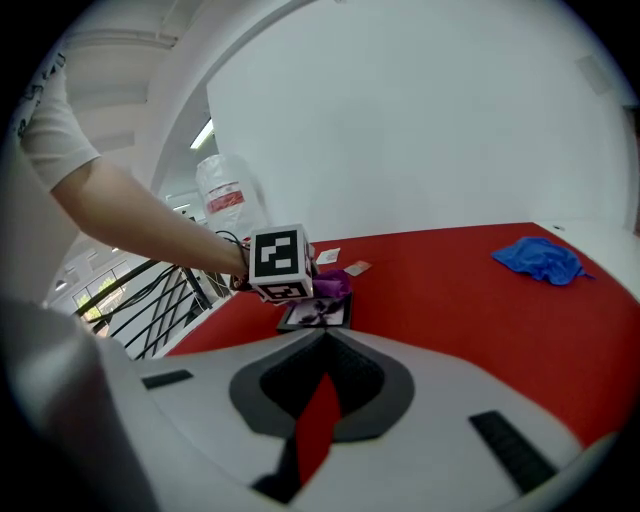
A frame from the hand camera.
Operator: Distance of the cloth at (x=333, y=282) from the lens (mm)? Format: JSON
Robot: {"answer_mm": 295}
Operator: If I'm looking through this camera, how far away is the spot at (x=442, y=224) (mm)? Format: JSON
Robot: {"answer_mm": 525}
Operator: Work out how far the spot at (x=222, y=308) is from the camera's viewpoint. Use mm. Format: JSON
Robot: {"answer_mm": 434}
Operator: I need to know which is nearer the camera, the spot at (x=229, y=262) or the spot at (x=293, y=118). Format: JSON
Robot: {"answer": "spot at (x=229, y=262)"}
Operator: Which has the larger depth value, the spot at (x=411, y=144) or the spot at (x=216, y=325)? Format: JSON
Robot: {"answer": "spot at (x=411, y=144)"}
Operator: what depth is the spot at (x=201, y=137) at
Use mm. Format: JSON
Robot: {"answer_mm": 2017}
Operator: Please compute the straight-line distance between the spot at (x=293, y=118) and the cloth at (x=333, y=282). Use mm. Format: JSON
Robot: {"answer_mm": 750}
